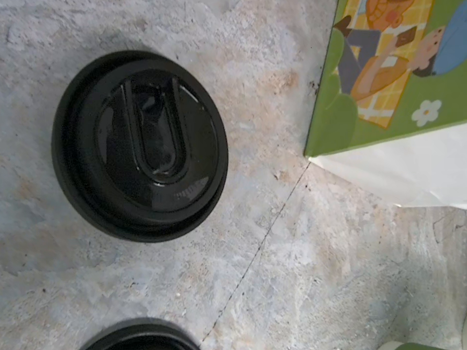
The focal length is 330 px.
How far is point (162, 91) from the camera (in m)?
0.159
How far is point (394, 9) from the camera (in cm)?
20.1
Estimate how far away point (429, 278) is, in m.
0.300
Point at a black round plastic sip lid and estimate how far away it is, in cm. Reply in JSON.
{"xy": [139, 135], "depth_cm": 15.1}
